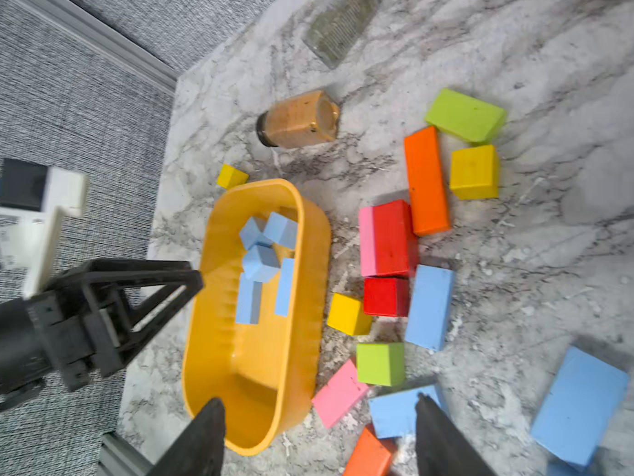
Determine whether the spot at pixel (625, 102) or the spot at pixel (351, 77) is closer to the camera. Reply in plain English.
Weighing the spot at pixel (625, 102) against the spot at pixel (351, 77) for camera distance, the nearer is the spot at pixel (625, 102).
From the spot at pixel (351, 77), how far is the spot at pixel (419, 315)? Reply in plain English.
The vector from the spot at pixel (351, 77) to the spot at pixel (419, 315) has a length of 281 millimetres.
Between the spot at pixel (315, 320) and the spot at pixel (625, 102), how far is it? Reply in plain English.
A straight line from the spot at pixel (625, 102) to the spot at pixel (315, 320) would be 285 millimetres long.
